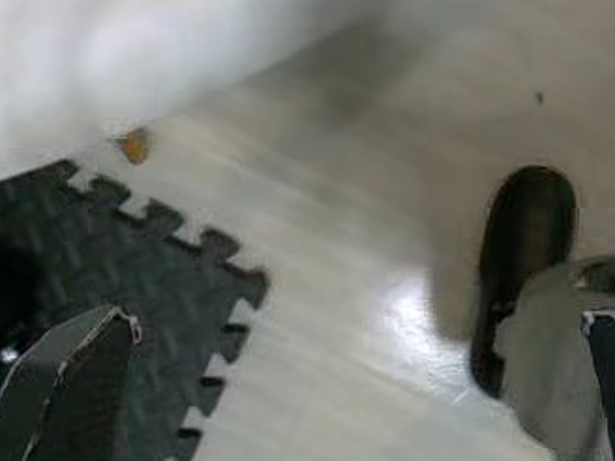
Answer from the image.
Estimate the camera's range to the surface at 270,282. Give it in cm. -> Somewhere near 65.9 cm.
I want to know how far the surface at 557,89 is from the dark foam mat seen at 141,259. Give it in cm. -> About 37.6 cm, straight-line.
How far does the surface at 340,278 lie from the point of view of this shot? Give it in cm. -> Around 65.5 cm.
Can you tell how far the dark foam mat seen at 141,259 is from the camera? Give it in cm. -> About 66.5 cm.
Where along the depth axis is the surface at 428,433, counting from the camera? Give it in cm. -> Its depth is about 65.4 cm.
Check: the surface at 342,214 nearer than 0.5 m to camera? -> Nope.
